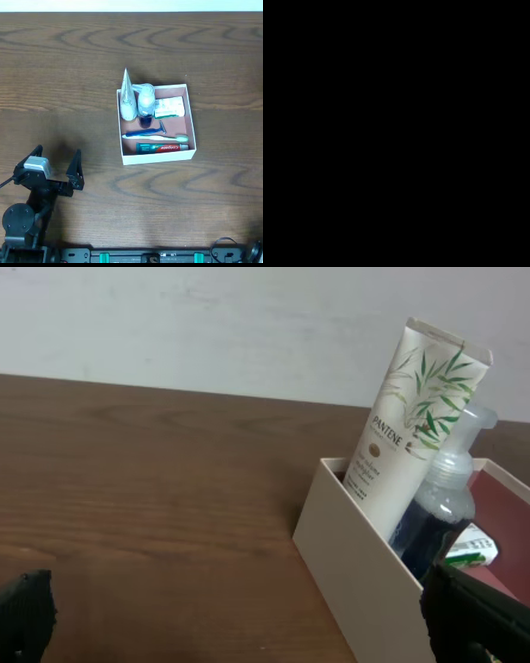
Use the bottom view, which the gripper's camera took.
distance from camera to the tube @ (408, 426)? Reply in plain English. Answer: Approximately 24.8 centimetres.
Which way must you shift to be aligned with the tube @ (408, 426): left or right? Reply in plain English. Answer: Looks like right.
